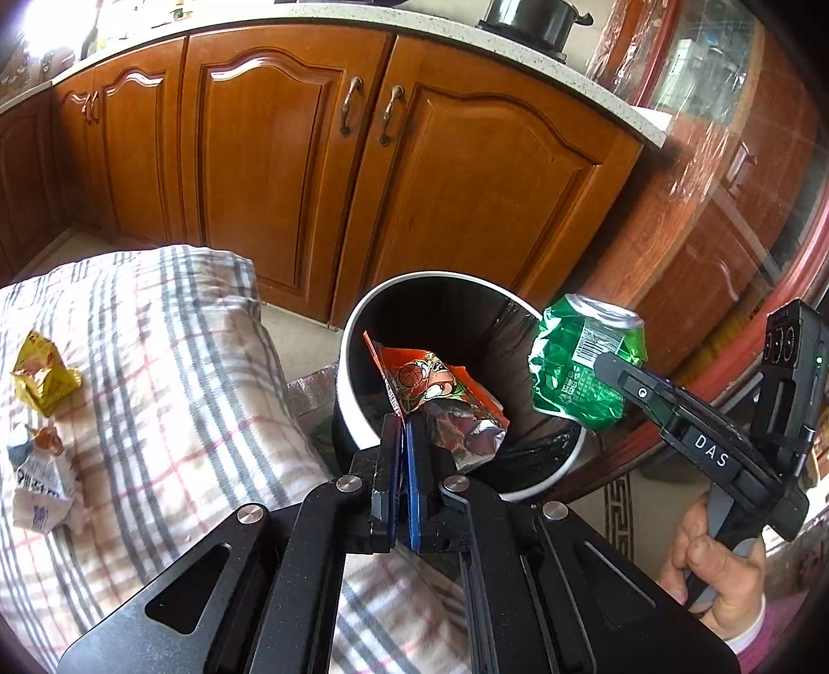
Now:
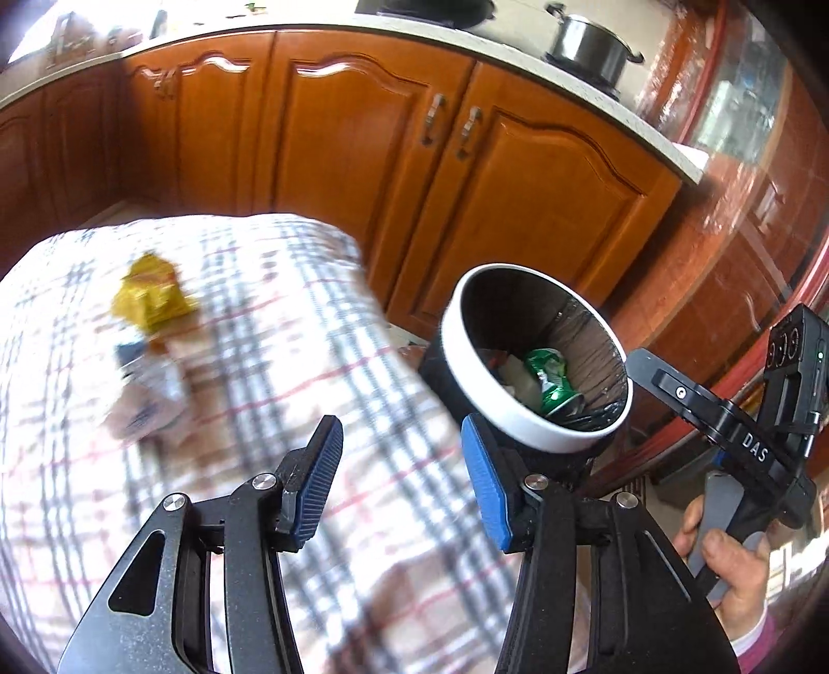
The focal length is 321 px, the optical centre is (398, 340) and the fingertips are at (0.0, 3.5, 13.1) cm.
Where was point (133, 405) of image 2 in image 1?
[27, 510]
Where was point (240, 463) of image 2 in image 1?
[128, 553]
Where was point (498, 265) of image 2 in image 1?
[414, 275]
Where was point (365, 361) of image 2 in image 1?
[229, 436]
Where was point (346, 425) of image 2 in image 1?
[214, 514]
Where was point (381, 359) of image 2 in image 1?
[245, 433]
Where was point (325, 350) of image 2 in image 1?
[190, 425]
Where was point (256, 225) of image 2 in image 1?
[139, 270]
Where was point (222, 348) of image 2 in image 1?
[103, 427]
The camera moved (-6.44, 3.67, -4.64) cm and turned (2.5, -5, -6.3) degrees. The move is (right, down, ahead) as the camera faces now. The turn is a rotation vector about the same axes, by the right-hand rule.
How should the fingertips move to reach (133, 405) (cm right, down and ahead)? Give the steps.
Same point in image 1: (27, 510)
Lens distortion: too large to triangulate
Depth by eye: about 11.1 cm
Right of the camera: about -12.6 cm
Down from the camera: about 3.1 cm
Offset = (right, down, depth) - fingertips = (-12.6, 3.1, 11.1) - (0.0, 3.5, 13.1) = (-12.6, -0.4, -2.0) cm
Would the fingertips close on that exact spot? no
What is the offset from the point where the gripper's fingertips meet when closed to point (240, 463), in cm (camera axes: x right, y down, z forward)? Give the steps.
Same point in image 1: (128, 553)
Lens distortion: too large to triangulate
Depth by eye: about 15.1 cm
Right of the camera: about -8.7 cm
Down from the camera: about 6.7 cm
Offset = (right, down, depth) - fingertips = (-8.7, 6.7, 15.1) - (0.0, 3.5, 13.1) = (-8.7, 3.2, 2.0) cm
Would the fingertips close on that exact spot? no
